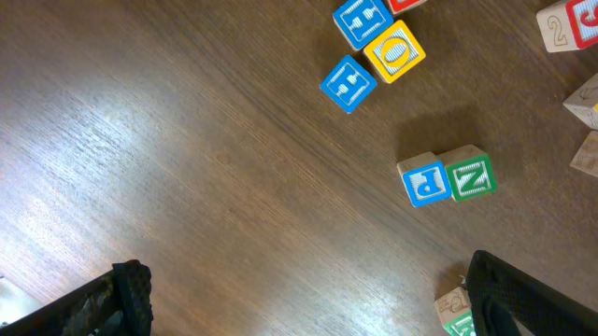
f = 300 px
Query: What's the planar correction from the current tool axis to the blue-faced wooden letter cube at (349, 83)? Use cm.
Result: The alignment correction needed for the blue-faced wooden letter cube at (349, 83) in the tool frame is 4 centimetres to the right and 3 centimetres up.
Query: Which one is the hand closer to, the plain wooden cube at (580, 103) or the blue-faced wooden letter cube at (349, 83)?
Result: Looks like the blue-faced wooden letter cube.
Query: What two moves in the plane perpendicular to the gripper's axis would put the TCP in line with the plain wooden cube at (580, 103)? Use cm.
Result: The alignment correction needed for the plain wooden cube at (580, 103) in the end effector's frame is 20 centimetres to the right and 2 centimetres up.
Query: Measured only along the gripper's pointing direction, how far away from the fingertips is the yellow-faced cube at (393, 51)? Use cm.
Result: 15 centimetres from the fingertips.
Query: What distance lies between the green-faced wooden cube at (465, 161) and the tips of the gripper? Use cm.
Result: 18 centimetres away.
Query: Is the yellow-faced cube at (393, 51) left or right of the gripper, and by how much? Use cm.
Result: For the yellow-faced cube at (393, 51): 6 centimetres to the right.
